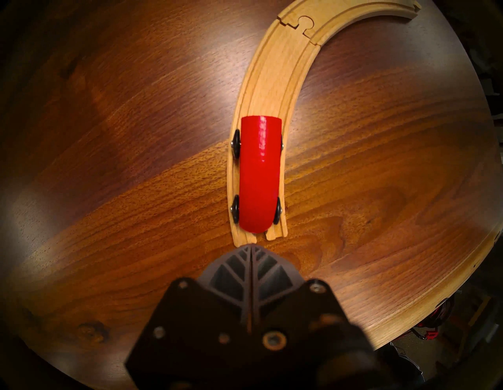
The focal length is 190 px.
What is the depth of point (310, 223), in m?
0.15
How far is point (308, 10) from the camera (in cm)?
12.0
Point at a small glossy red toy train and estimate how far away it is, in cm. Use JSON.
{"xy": [257, 148], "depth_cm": 11.2}
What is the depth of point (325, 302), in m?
0.07
